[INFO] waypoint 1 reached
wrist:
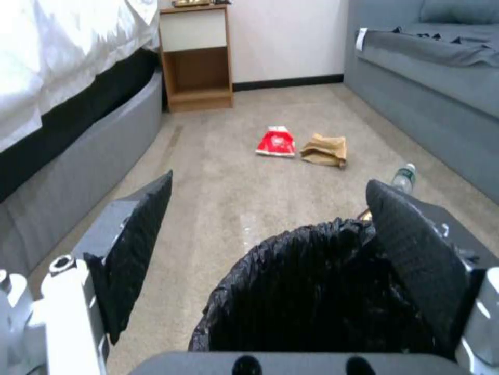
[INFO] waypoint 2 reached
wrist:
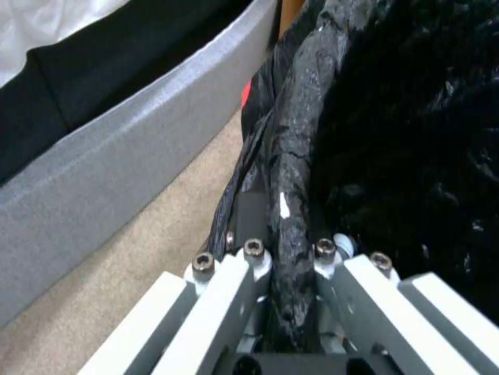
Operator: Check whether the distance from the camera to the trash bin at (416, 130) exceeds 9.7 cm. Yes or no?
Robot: Yes
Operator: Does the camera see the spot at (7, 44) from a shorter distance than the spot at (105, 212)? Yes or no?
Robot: Yes
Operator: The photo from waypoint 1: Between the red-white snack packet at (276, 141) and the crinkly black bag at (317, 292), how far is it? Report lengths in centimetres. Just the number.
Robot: 81.2
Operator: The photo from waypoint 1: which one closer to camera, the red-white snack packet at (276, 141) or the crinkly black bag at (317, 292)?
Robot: crinkly black bag
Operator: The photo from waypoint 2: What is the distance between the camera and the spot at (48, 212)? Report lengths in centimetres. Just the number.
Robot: 39.0
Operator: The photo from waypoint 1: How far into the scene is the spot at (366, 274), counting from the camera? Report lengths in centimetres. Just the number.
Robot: 26.9
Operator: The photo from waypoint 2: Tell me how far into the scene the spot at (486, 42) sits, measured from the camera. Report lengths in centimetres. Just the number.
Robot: 15.1
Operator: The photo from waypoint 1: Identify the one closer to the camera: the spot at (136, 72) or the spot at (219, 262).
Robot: spot at (219, 262)
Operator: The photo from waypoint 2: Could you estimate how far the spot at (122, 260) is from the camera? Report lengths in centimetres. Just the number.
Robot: 49.4
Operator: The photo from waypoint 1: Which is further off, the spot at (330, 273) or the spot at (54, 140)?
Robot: spot at (54, 140)
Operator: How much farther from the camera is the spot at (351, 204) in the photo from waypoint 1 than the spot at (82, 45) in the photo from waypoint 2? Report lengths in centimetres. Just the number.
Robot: 43.6
